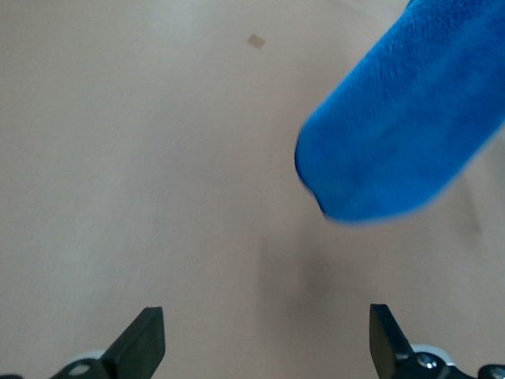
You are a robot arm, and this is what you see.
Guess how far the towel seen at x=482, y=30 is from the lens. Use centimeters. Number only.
17.8

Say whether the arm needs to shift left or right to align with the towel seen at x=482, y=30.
right

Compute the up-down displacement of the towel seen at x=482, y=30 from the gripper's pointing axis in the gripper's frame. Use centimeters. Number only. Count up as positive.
13.9

